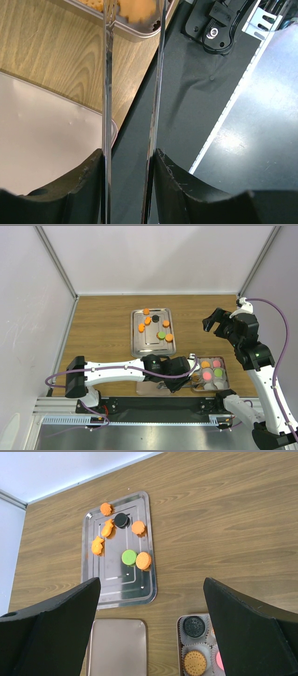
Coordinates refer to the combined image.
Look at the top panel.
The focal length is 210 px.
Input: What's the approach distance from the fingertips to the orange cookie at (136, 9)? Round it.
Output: Approx. 16 centimeters.
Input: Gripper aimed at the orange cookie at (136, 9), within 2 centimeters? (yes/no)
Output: no
